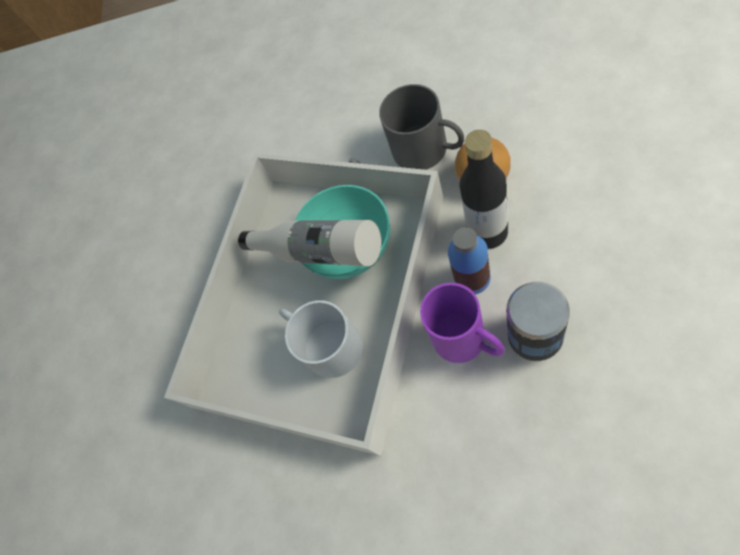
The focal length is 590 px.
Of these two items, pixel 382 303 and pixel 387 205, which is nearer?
pixel 382 303

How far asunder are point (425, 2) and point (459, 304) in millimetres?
614

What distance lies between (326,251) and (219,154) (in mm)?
403

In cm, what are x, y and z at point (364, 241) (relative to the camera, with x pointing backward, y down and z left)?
(-76.0, -4.6, 0.7)

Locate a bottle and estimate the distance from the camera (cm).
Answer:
(484, 191), 73.0 cm

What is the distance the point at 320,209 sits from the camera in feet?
3.017

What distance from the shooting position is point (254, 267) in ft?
3.102

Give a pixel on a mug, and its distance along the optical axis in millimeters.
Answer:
(413, 116), 957 millimeters

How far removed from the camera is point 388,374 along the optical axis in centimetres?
75.9

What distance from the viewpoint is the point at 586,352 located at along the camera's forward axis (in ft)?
2.559

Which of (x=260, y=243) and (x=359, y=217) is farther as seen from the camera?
(x=359, y=217)

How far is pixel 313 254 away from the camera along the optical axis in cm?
78.9

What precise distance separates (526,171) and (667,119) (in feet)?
0.719

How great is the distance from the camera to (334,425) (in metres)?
0.817

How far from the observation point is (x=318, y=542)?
76.6 cm

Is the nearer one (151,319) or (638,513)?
(638,513)

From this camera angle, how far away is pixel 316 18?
3.720 ft

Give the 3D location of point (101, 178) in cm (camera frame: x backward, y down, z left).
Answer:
(-110.2, -18.6, 50.3)

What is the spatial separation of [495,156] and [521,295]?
0.764 ft
